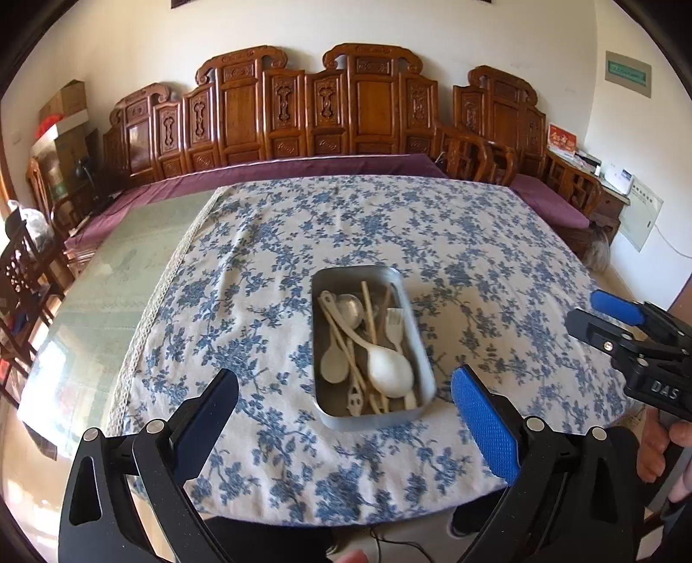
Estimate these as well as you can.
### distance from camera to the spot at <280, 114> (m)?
Roughly 1.119m.

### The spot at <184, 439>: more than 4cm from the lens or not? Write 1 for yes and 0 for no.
1

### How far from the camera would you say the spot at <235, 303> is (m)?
Roughly 0.393m.

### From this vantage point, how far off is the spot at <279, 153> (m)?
Roughly 1.235m.

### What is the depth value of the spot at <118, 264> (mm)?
Roughly 475mm.

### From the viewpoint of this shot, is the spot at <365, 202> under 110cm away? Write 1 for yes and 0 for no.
1

